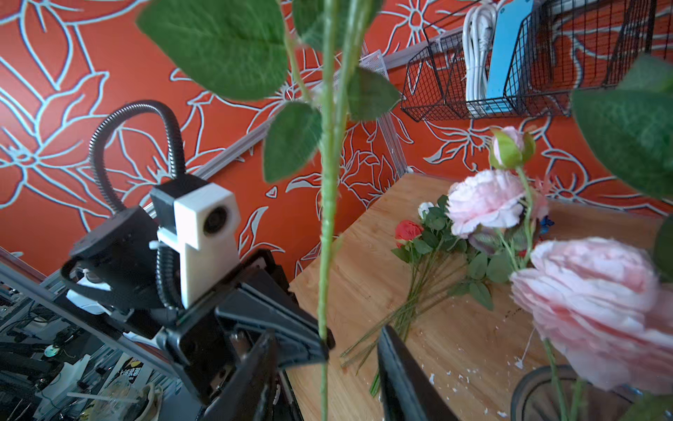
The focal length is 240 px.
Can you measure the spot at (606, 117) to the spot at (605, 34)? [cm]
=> 45.8 centimeters
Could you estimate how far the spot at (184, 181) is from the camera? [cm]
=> 15.7 centimeters
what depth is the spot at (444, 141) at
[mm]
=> 746 millimeters
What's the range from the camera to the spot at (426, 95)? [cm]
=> 68.1 centimeters
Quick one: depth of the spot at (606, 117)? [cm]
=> 10.2 centimeters
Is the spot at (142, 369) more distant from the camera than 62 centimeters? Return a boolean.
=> true
